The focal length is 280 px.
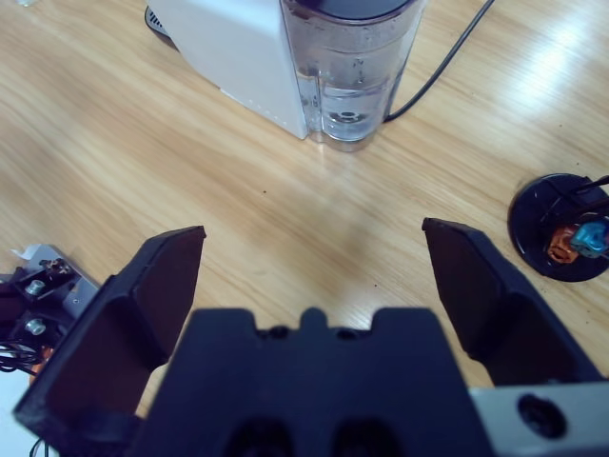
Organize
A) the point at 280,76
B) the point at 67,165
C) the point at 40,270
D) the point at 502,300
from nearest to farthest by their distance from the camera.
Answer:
1. the point at 502,300
2. the point at 280,76
3. the point at 40,270
4. the point at 67,165

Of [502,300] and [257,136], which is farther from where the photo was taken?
[257,136]

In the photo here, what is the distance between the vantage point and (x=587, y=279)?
27.1 cm

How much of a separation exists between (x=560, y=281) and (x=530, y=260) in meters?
0.038

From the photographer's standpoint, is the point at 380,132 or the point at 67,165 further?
the point at 67,165

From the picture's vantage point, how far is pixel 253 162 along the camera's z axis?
1.080 ft

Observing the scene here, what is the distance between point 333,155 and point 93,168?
296 millimetres

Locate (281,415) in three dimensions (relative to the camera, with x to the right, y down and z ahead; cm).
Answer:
(-0.5, 2.6, 4.2)

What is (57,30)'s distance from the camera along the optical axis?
38.8 cm

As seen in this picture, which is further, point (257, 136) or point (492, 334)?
point (257, 136)

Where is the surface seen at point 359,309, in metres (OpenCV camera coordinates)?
(0.049, 0.070, 0.293)

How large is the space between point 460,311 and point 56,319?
385mm

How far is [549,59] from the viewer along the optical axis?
314 millimetres

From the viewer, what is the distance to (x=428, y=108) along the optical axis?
0.319 meters

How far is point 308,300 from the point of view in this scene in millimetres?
299

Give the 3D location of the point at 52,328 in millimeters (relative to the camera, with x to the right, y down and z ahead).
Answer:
(-277, 93, 296)

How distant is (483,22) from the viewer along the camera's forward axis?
1.077ft

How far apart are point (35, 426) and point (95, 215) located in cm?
36.4

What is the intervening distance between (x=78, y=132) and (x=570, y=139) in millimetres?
582

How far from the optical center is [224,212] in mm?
323

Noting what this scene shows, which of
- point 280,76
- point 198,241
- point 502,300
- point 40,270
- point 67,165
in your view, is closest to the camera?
point 502,300

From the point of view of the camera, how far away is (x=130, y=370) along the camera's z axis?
0.244ft
